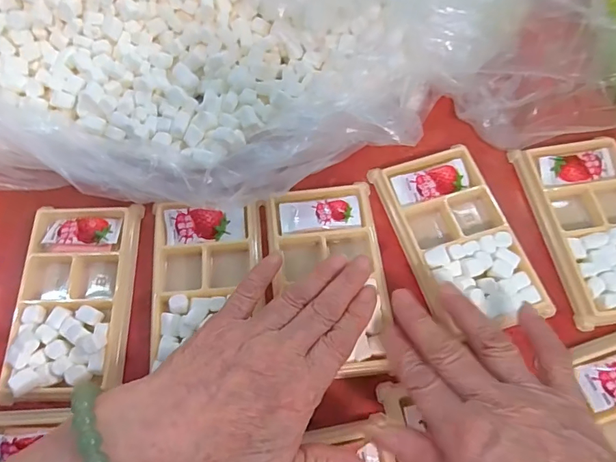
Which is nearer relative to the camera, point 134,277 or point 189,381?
point 189,381

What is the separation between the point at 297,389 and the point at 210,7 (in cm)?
30.1

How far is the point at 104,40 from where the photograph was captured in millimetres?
336

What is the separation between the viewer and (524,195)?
1.107ft

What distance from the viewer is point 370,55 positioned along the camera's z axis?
1.049 ft

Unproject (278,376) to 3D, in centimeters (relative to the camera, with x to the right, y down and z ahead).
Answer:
(-1.6, 7.5, 22.2)

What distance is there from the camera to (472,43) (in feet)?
1.011

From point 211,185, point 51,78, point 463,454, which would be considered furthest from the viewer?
point 51,78

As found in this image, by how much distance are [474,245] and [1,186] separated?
0.341 metres

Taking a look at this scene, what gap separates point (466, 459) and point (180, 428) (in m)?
0.128

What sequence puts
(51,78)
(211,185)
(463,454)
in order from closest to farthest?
(463,454), (211,185), (51,78)

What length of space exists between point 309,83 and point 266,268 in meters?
0.152

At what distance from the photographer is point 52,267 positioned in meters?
0.300

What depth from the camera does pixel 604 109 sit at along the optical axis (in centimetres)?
28.8

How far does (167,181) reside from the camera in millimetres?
292

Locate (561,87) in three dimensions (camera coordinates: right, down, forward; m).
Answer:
(0.186, -0.105, 0.329)

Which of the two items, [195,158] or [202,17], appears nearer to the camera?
[195,158]

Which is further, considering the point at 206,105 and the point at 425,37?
the point at 206,105

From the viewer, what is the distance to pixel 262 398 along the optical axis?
214 millimetres

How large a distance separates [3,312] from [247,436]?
0.201m

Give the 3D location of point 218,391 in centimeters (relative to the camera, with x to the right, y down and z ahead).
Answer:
(-4.4, 7.9, 20.8)

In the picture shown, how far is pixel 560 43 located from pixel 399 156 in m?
0.138

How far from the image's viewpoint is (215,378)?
21.2 centimetres
